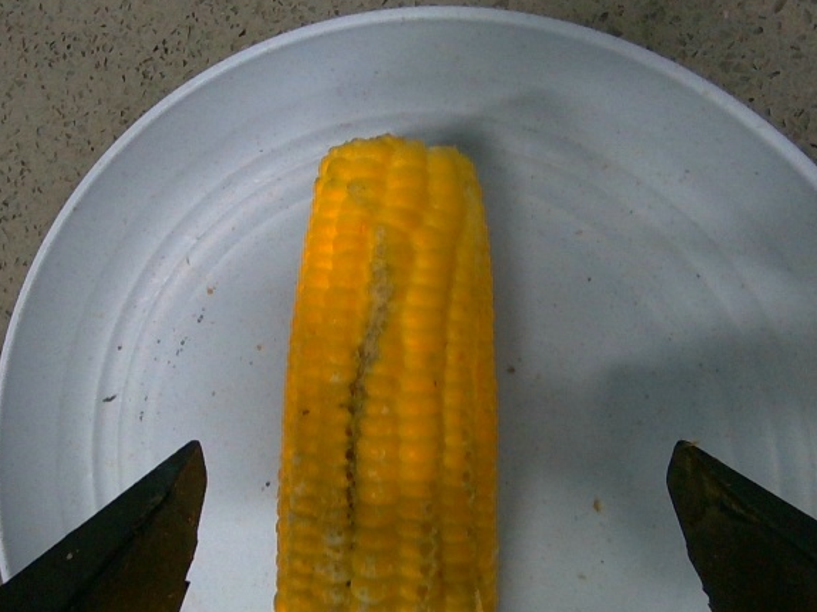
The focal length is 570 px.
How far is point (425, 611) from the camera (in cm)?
10.4
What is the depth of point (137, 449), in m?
0.170
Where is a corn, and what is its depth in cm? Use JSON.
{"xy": [388, 541], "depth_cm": 10.4}
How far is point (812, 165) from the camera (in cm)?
10.7
